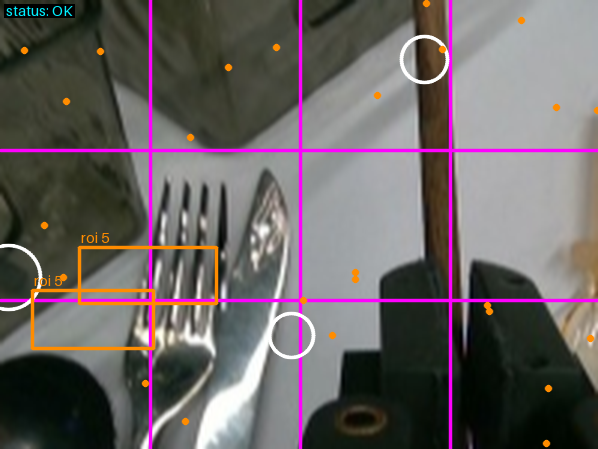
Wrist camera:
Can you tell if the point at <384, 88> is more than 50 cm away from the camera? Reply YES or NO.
NO.
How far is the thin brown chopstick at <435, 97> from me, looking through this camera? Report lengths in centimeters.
11.3 cm.
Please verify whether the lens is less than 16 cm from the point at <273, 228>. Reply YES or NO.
NO.
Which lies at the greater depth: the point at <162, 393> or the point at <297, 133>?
The point at <297, 133>.
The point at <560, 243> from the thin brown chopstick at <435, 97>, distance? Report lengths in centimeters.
11.7 cm.
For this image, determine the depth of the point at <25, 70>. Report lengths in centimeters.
13.7 cm.
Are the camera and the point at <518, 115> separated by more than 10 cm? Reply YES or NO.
YES.
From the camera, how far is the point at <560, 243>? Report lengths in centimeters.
20.7 cm.
